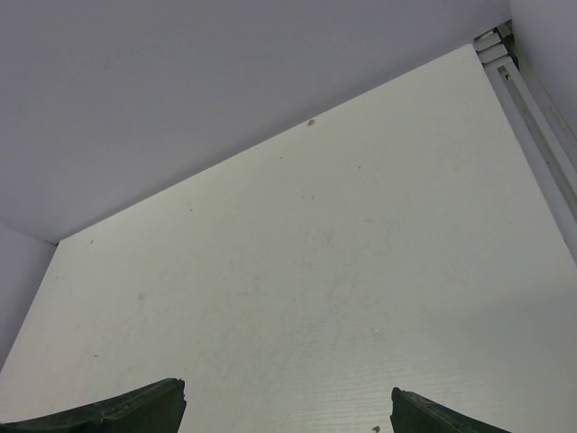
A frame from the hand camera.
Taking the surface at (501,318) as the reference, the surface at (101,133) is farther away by twenty-eight centimetres.
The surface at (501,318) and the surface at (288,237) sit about twenty-five centimetres from each other.
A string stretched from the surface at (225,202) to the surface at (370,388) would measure thirty-five centimetres.
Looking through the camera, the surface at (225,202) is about fifty-seven centimetres away.
